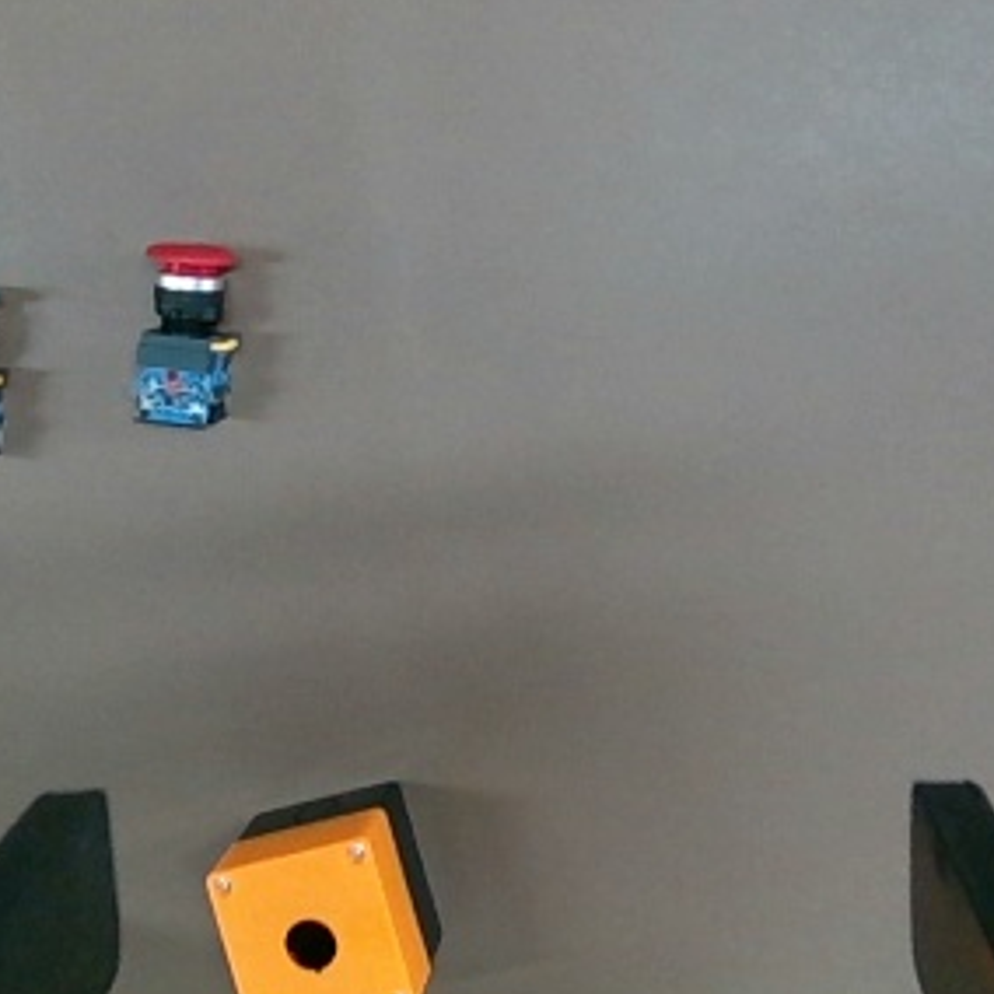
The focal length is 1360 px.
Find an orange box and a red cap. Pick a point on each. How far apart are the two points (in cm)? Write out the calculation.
Orange box: pixel (327, 915), depth ≈ 55.5 cm
Red cap: pixel (180, 257), depth ≈ 59.0 cm
Difference in the image plane ≈ 28.2 cm
Depth difference = 59.0 − 55.5 = 3.5 cm
Straight-line distance = √(difference in the image plane² + depth difference²) = √(28.2² + 3.5²) = 28.4 cm
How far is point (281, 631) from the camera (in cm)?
61.8
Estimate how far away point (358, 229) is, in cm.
60.6
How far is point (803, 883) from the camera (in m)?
0.607
